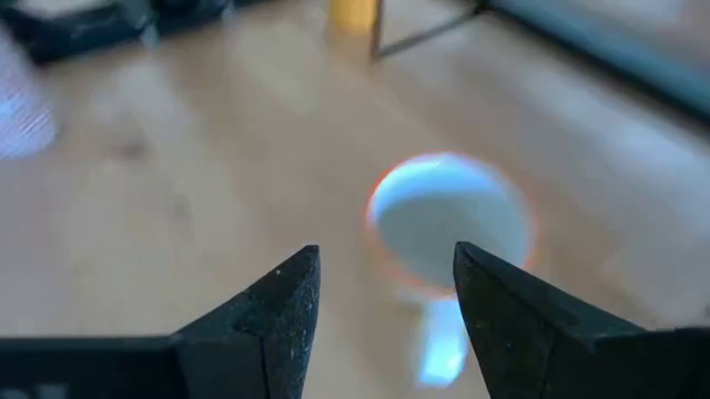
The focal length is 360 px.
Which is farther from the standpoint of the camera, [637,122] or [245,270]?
[637,122]

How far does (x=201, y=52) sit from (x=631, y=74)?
0.517 metres

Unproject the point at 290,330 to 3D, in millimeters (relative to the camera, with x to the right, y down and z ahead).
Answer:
(-13, 26, 71)

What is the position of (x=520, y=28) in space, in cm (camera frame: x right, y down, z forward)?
(22.6, -23.4, 48.7)

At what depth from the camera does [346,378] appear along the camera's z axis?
23.1cm

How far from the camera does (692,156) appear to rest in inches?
13.86

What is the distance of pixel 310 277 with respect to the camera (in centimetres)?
8.5

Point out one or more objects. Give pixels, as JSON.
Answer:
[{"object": "mug", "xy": [450, 222]}]

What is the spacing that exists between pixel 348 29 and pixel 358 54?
0.198ft

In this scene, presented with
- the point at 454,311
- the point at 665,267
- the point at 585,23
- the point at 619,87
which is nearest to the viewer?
the point at 454,311

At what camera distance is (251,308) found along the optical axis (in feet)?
0.216

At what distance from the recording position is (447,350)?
24.2 centimetres

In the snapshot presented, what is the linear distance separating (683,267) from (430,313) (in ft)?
0.683

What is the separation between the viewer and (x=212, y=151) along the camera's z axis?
0.344 m

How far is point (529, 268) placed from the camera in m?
0.278

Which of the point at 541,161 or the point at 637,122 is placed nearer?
the point at 541,161

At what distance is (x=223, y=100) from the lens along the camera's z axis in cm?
38.7

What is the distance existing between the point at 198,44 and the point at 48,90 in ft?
0.551
